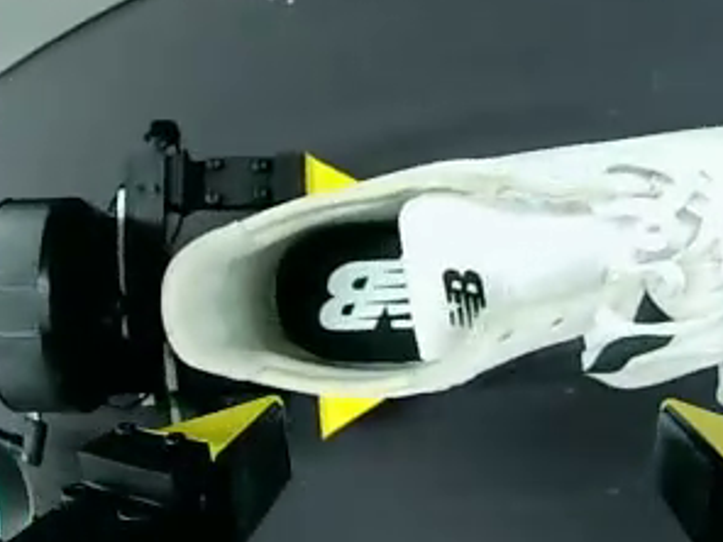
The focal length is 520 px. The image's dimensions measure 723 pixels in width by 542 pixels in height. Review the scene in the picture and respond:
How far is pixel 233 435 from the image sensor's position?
94 millimetres

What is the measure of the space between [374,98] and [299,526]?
0.242 metres

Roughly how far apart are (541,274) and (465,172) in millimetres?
39

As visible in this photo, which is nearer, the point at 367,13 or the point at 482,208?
the point at 482,208

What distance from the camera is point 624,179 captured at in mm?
141

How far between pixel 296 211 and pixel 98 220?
0.076 m

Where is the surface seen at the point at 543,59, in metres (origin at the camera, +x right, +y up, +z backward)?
(0.088, 0.106, -0.232)

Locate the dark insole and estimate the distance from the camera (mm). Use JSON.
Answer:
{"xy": [330, 296], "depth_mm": 225}

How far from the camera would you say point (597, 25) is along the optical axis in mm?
223

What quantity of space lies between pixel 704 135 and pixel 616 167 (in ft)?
0.166

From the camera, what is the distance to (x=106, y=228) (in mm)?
179

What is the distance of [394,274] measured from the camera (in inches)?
8.55

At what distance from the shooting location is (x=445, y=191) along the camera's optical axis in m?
0.157

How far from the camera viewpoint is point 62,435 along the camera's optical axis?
34.6cm

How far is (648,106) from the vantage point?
0.215m

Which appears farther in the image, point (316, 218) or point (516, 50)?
point (516, 50)

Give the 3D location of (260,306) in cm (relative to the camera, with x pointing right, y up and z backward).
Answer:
(-4.3, -1.5, -21.5)

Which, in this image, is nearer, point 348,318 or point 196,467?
point 196,467
